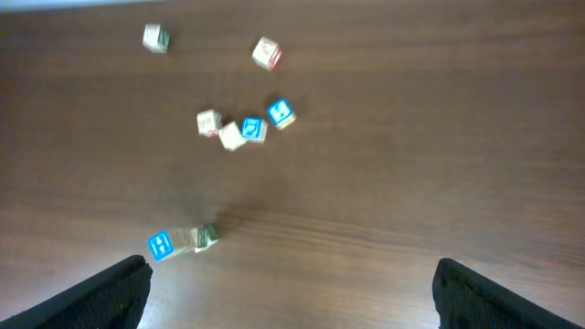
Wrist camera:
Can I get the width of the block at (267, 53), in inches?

1.6

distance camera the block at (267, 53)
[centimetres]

47.0

